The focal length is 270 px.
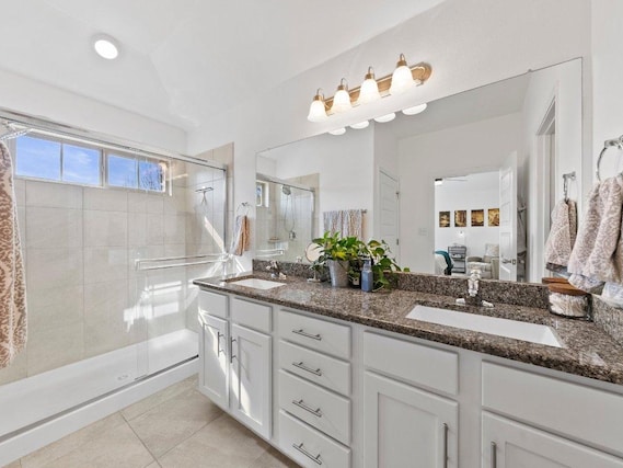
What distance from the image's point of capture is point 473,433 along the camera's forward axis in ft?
2.89

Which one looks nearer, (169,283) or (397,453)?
(397,453)

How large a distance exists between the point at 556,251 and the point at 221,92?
2.65 m

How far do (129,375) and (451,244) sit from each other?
2545 mm

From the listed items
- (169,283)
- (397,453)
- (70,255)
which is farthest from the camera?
(169,283)

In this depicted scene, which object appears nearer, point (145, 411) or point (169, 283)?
point (145, 411)

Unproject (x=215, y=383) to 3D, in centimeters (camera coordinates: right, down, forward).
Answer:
(-63, 96, 172)

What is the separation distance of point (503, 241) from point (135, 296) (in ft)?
9.71

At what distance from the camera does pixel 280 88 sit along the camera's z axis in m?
2.22

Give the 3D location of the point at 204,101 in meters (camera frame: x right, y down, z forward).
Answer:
(-1.05, -1.29, 2.60)

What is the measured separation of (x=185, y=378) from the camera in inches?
88.1

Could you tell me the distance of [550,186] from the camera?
1246 mm

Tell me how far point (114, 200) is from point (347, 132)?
2202mm

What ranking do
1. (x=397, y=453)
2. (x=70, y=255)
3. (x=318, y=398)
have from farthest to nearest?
1. (x=70, y=255)
2. (x=318, y=398)
3. (x=397, y=453)

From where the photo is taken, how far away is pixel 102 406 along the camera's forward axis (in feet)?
5.71

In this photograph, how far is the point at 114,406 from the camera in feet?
5.89

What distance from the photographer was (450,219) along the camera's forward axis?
1482mm

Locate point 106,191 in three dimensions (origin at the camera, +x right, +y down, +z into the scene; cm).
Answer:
(-188, -39, 242)

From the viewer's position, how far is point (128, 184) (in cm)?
251

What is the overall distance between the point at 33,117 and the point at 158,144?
4.07 feet

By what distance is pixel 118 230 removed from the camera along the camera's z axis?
2484 millimetres

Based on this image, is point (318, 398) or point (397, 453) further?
point (318, 398)

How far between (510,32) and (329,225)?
4.45 ft
